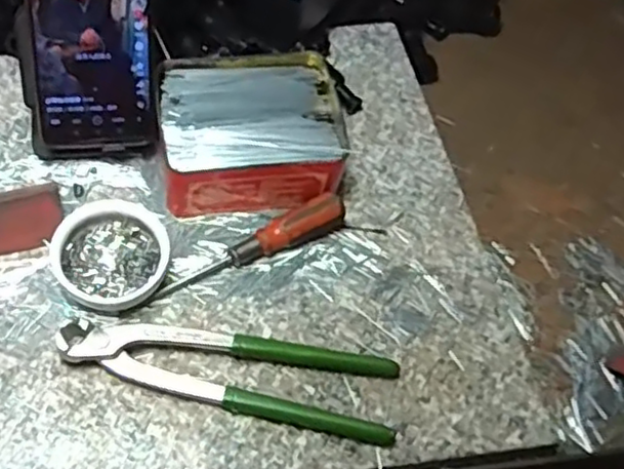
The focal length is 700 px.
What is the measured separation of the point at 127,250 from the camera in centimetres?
44.4

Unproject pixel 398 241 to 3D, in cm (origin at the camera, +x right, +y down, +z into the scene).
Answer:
(5.5, 0.6, 49.5)

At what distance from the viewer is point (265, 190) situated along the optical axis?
47.3 centimetres

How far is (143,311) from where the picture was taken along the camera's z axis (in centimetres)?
43.3

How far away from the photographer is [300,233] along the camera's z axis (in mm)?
464

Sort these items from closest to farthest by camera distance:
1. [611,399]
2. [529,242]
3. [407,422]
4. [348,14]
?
[407,422] < [611,399] < [529,242] < [348,14]

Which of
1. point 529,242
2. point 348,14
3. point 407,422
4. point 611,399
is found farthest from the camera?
point 348,14

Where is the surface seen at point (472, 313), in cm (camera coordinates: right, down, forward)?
(9.9, 5.1, 47.4)

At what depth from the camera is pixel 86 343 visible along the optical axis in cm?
39.9

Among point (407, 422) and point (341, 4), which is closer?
point (407, 422)

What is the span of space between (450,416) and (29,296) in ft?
0.882

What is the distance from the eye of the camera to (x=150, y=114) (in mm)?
472

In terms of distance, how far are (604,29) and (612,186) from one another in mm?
180

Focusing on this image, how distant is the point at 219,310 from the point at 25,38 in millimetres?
212

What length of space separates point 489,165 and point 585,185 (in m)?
0.072

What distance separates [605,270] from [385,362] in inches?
7.82

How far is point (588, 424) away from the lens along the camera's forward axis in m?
0.472

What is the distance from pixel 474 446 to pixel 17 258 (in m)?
0.306

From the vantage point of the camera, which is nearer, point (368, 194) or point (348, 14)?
point (368, 194)

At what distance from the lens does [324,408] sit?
1.375ft

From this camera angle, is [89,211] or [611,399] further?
[611,399]

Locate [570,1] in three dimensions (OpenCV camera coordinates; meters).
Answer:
(0.229, -0.212, 0.713)

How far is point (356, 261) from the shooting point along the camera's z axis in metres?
0.480
